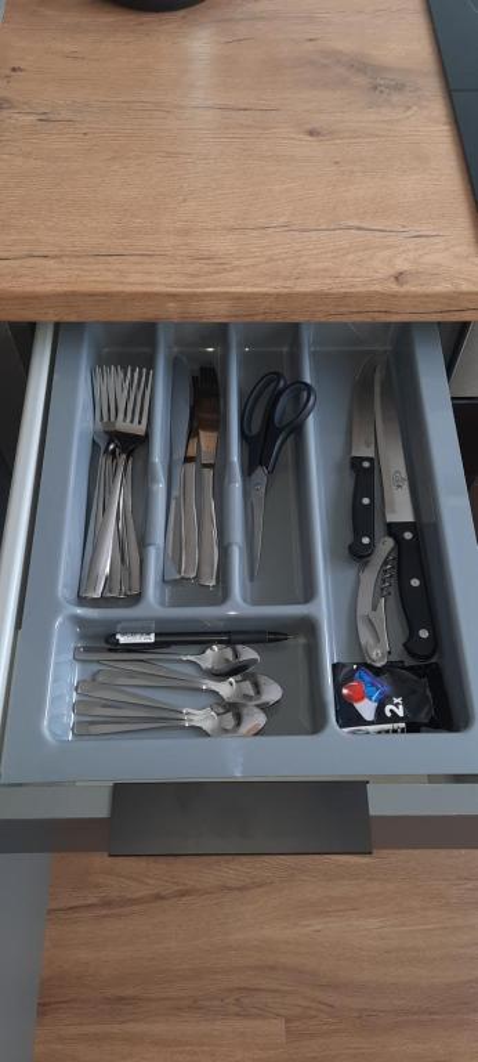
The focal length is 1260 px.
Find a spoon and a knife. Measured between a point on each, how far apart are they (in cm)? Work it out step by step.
Spoon: pixel (163, 679), depth ≈ 92.6 cm
Knife: pixel (404, 523), depth ≈ 97.8 cm
Difference in the image plane ≈ 21.7 cm
Depth difference = 97.8 − 92.6 = 5.2 cm
Total distance = √(difference in the image plane² + depth difference²) = √(21.7² + 5.2²) = 22.3 cm
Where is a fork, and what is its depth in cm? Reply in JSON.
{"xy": [123, 440], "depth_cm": 102.1}
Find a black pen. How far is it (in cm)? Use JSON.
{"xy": [194, 638], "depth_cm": 92.9}
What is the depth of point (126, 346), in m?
1.09
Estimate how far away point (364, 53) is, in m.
1.01
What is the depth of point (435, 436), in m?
0.96
